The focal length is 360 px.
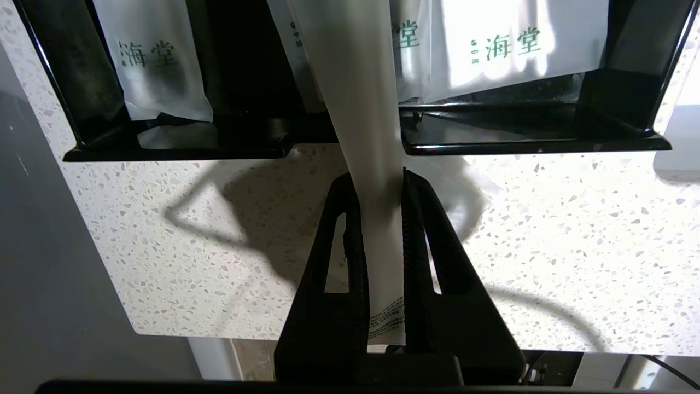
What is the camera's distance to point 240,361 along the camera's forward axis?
0.680m

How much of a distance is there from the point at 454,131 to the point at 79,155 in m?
0.141

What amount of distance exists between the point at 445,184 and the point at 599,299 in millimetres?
129

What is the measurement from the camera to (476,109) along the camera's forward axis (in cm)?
15.4

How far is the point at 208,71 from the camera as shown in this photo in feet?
0.505

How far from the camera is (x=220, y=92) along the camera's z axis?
0.161 metres

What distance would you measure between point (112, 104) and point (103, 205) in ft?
0.291

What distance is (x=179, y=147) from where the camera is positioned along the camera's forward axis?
13.2cm

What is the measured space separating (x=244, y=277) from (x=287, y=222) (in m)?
0.053

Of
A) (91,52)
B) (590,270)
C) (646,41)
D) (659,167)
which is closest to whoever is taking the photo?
(646,41)

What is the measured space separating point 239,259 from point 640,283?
9.50 inches

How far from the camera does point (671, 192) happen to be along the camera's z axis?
0.595ft

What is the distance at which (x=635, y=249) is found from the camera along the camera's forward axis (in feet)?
0.655

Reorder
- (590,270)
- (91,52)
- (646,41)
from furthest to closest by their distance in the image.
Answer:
(590,270), (91,52), (646,41)

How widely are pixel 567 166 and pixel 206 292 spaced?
227 millimetres

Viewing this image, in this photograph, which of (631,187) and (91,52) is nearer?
(91,52)

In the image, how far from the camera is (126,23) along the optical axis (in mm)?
137

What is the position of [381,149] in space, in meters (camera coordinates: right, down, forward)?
(0.010, -0.018, 0.121)

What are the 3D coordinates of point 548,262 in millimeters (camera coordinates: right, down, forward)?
(115, 35, 208)

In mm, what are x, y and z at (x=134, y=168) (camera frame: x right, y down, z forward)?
(-119, -19, 196)

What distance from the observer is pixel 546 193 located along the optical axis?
186mm

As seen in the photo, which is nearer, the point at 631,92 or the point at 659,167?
the point at 631,92

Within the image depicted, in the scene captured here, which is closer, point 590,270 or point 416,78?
point 416,78
